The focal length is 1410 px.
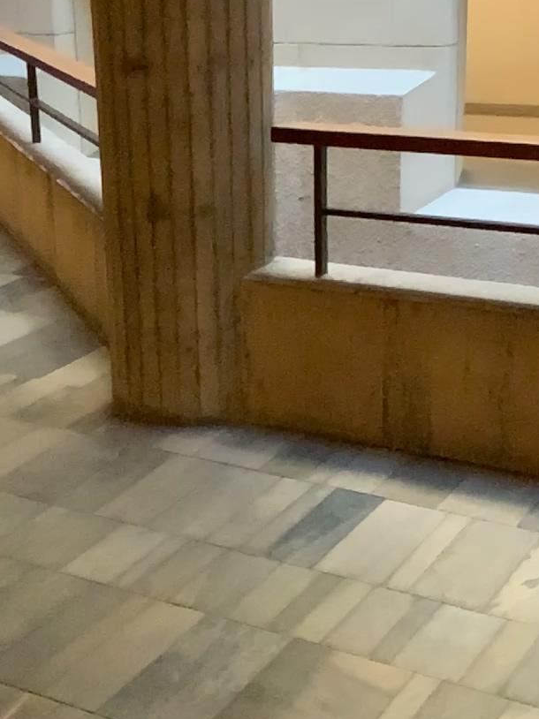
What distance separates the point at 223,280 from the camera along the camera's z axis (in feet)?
13.8

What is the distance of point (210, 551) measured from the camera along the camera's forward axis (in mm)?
3552

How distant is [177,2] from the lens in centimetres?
392

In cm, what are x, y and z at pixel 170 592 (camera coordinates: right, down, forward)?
(-23, 55, 336)

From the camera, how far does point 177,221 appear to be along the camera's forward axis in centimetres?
413

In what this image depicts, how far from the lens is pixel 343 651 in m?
3.09

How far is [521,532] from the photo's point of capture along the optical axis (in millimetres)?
3642

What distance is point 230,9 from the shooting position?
398 centimetres

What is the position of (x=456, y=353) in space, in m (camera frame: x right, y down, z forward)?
(0.52, -0.02, 4.01)

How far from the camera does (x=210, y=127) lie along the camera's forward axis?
13.3ft

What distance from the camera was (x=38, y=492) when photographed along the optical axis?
3.89 meters
